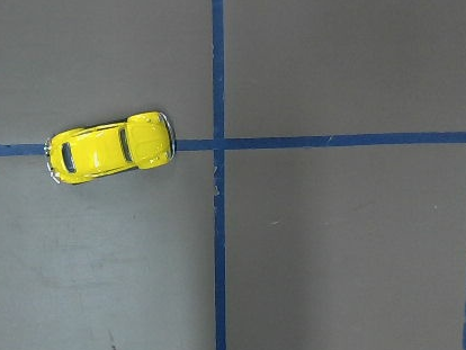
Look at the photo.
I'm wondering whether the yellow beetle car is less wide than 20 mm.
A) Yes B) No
B) No
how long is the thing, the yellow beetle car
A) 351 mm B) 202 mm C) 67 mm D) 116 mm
D) 116 mm
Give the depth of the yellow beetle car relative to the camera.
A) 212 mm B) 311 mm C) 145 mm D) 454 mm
D) 454 mm
